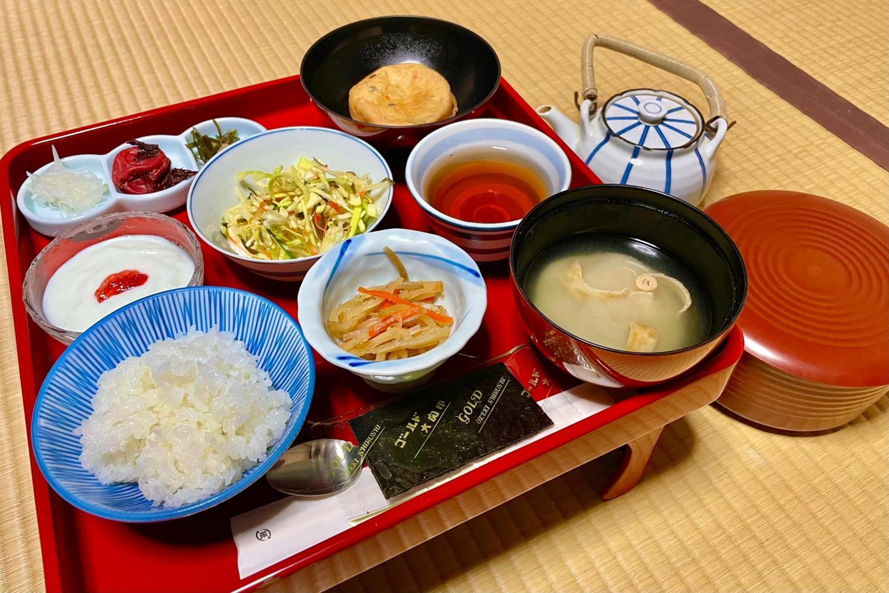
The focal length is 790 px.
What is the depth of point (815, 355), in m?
0.437
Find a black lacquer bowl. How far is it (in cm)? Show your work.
Position in the image: (644, 228)
Endpoints: (509, 256), (746, 294)
Apparent size = sqrt((746 - 509)**2 + (294 - 256)**2) = 240 px
Actual size ~ 12.2 cm
Distance from the camera = focal length * actual size / apparent size = 790 * 12.2 / 240 = 40.2 cm
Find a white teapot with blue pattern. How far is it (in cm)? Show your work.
Position in the image: (645, 129)
Endpoints: (540, 106), (714, 159)
Apparent size = sqrt((714 - 540)**2 + (159 - 106)**2) = 182 px
Actual size ~ 12.2 cm
Distance from the camera = focal length * actual size / apparent size = 790 * 12.2 / 182 = 53.0 cm
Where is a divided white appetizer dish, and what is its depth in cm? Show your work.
Position in the image: (122, 199)
Endpoints: (25, 217), (263, 127)
Apparent size = sqrt((263 - 25)**2 + (217 - 127)**2) = 254 px
Actual size ~ 16.1 cm
Distance from the camera = focal length * actual size / apparent size = 790 * 16.1 / 254 = 50.1 cm
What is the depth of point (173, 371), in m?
0.365
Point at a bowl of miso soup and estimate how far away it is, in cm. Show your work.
Position in the image: (625, 283)
Endpoints: (509, 258), (742, 306)
Apparent size = sqrt((742 - 509)**2 + (306 - 258)**2) = 238 px
Actual size ~ 12.3 cm
Distance from the camera = focal length * actual size / apparent size = 790 * 12.3 / 238 = 40.8 cm
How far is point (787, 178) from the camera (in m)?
0.626
